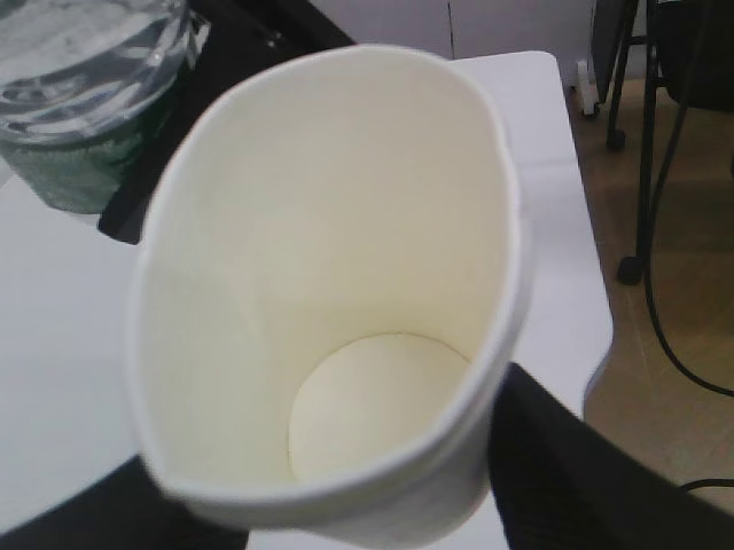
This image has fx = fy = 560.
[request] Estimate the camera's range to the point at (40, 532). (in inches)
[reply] 2.5 inches
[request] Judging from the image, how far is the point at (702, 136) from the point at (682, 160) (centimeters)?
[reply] 15.6 centimeters
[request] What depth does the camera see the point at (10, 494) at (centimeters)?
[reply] 31.6 centimeters
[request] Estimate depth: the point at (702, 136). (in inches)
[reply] 73.1 inches
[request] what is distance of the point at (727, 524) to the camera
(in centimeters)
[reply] 6.4 centimeters
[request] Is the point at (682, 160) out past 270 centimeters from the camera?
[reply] no
